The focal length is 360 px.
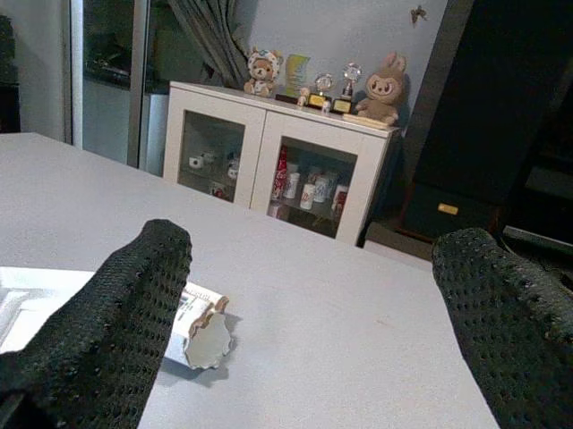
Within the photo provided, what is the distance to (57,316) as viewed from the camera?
0.062 meters

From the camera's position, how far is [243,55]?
1.395 meters

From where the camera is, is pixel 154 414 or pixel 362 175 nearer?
pixel 154 414

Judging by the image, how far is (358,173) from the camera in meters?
1.016

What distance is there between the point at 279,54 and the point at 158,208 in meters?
0.905

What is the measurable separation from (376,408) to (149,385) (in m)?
0.308

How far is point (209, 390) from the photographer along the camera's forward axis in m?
0.307

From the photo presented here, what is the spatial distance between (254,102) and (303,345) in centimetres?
84.0

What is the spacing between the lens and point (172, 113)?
1189mm

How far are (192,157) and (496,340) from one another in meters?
1.276

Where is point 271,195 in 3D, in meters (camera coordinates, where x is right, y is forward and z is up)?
(-0.046, 1.147, 0.049)

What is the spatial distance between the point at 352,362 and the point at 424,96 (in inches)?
40.87

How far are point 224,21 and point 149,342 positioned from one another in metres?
1.509

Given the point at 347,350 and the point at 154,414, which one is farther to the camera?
the point at 347,350

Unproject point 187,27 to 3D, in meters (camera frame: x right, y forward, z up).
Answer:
(-0.396, 1.435, 0.739)

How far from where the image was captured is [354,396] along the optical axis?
33.5cm

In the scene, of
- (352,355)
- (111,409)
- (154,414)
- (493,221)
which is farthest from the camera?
(493,221)

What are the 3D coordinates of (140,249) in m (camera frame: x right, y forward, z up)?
(-0.033, 0.081, -0.009)

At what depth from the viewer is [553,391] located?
61 mm

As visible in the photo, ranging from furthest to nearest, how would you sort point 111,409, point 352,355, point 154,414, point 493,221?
point 493,221 > point 352,355 > point 154,414 > point 111,409

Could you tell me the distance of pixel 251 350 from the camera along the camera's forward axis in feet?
1.188

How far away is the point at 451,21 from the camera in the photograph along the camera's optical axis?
1089 mm
